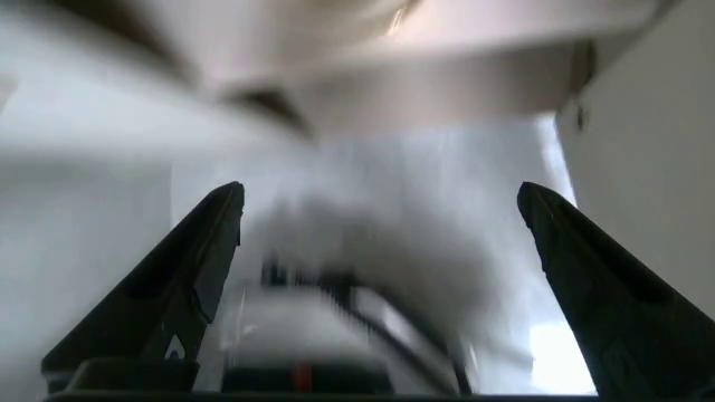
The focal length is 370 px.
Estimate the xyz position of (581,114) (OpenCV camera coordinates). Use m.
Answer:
(0.279, -0.106, 0.457)

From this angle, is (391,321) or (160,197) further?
(160,197)

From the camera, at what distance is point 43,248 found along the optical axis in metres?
0.60

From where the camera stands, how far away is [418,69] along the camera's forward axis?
616 mm

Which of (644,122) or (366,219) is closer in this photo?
(644,122)

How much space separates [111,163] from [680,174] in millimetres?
851

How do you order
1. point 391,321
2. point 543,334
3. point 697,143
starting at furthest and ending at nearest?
1. point 543,334
2. point 391,321
3. point 697,143

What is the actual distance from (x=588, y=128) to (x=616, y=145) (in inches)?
3.29

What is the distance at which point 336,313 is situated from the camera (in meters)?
0.51

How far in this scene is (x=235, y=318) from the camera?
1.860ft

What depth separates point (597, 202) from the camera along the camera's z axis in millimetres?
453

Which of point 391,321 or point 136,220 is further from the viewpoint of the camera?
point 136,220

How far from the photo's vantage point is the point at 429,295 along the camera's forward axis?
72.7cm

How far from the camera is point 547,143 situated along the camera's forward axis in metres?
0.67

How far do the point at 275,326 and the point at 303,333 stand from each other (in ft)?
0.15

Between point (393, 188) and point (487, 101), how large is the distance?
24.8cm

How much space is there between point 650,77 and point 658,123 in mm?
37

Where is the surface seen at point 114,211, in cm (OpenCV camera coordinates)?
(-49.0, 2.5, 72.8)

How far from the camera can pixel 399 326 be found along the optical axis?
497 millimetres

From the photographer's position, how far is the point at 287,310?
537 millimetres

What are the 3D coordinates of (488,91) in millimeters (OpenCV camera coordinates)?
(208, -173, 584)

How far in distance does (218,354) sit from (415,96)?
0.53 meters

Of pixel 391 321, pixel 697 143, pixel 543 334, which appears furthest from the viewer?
pixel 543 334
